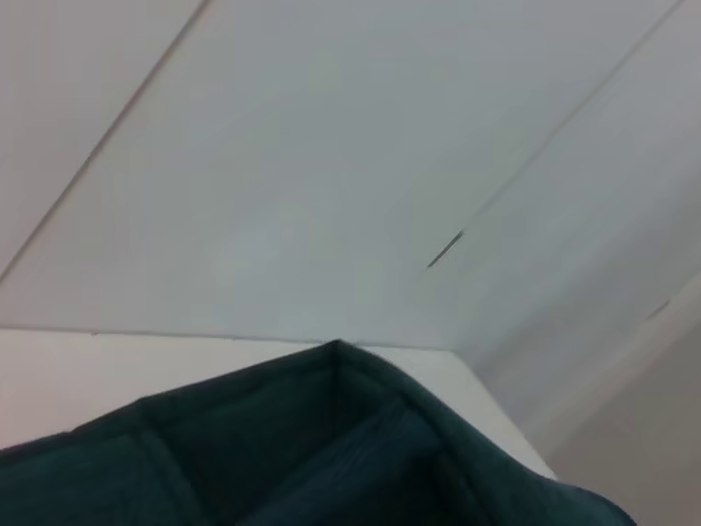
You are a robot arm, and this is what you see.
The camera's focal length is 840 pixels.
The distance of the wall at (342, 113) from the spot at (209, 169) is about nine centimetres.
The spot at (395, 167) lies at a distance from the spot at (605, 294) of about sixty-four centimetres.
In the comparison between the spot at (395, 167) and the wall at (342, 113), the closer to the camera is the wall at (342, 113).
